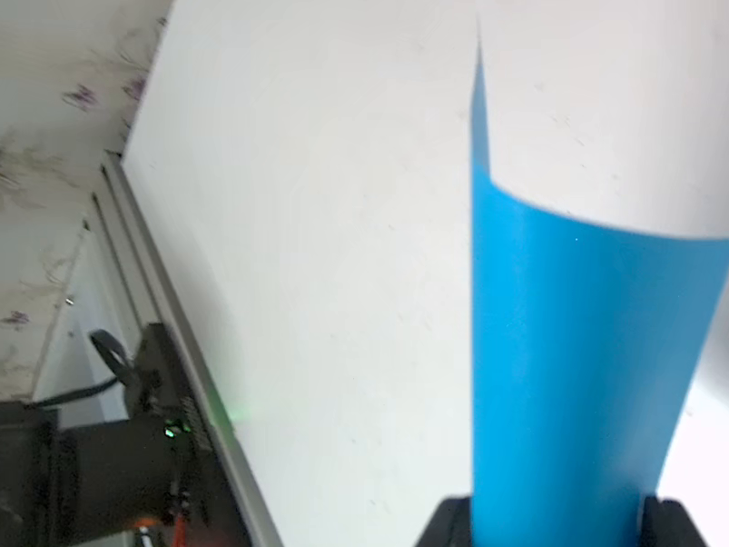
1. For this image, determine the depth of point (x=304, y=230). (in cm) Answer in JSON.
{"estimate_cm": 37.5}
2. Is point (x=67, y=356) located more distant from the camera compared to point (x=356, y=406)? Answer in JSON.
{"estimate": true}
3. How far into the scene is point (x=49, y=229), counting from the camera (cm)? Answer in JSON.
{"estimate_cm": 70.1}
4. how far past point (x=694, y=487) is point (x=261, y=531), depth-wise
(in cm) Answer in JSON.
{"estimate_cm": 21.1}
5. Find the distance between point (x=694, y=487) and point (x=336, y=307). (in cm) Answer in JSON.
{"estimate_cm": 20.5}
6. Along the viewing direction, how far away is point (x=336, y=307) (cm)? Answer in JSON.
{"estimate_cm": 34.5}
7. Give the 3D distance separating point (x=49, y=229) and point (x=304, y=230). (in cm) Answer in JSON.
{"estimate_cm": 41.5}
